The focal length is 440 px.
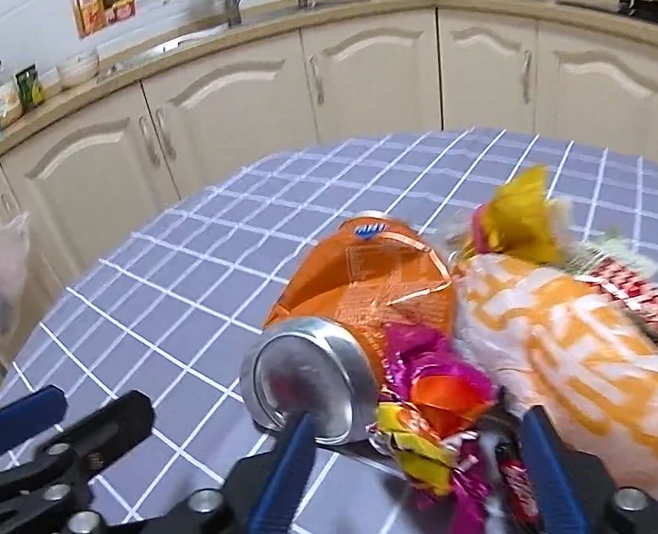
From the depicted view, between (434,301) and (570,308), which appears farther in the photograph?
(434,301)

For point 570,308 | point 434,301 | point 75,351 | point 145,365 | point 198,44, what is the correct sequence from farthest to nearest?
point 198,44 > point 75,351 > point 145,365 > point 434,301 > point 570,308

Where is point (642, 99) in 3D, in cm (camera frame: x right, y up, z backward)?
(59.5, 35.5, -65.4)

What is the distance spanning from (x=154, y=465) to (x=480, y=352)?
154mm

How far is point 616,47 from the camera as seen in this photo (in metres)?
0.659

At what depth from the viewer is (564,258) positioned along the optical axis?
0.554 ft

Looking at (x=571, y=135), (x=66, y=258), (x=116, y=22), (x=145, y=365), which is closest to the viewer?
(x=145, y=365)

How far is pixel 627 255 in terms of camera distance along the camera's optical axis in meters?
0.175

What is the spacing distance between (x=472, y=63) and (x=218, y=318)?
1132 mm

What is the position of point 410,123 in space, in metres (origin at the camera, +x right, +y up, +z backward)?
(0.243, 0.455, -1.311)

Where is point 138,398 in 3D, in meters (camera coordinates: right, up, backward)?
(-0.072, -0.045, -0.144)

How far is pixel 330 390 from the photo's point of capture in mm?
152

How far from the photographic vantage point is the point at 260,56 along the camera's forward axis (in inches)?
40.84

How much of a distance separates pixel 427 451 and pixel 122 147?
111.6 cm

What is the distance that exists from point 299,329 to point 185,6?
5.340 ft

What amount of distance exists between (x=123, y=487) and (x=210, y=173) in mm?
1055

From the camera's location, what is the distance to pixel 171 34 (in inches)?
53.75

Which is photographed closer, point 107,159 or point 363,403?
point 363,403

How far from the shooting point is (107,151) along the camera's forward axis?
0.990 metres

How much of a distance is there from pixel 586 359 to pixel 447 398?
0.145 ft

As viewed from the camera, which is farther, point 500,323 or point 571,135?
point 571,135

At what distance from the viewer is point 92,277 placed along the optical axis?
32.6cm

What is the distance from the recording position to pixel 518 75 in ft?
3.131
